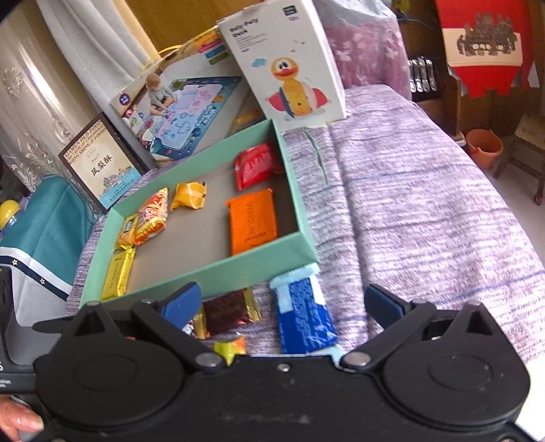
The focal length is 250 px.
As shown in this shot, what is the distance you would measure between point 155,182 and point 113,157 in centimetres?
24.4

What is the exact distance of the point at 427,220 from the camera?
233 mm

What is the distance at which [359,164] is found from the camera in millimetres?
310

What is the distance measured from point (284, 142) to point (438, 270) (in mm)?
245

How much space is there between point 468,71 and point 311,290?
2.596ft

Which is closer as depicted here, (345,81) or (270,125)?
(270,125)

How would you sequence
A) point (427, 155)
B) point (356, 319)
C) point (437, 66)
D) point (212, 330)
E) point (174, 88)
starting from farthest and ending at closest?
point (437, 66) > point (174, 88) > point (427, 155) > point (212, 330) > point (356, 319)

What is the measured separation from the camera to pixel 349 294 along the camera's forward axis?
0.22m

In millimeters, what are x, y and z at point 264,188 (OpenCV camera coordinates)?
(-25, -51, 353)

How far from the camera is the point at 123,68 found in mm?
403

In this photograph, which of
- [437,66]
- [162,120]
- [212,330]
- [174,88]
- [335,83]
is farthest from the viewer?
[437,66]

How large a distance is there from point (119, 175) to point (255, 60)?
46.0 cm

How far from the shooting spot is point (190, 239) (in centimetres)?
35.5

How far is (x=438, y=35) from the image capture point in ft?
1.51

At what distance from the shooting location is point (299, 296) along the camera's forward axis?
22.8 centimetres

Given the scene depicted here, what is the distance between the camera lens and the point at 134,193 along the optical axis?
43.0cm

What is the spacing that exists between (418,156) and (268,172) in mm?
208

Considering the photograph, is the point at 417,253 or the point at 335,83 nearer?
the point at 417,253

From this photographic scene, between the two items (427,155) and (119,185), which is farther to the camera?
(119,185)

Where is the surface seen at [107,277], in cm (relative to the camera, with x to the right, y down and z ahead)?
(-30.9, 9.3, 36.2)

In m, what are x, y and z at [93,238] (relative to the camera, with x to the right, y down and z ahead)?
(-0.468, 0.035, 0.501)

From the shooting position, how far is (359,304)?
0.21 metres

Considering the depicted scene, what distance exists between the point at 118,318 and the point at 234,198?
30.7 centimetres
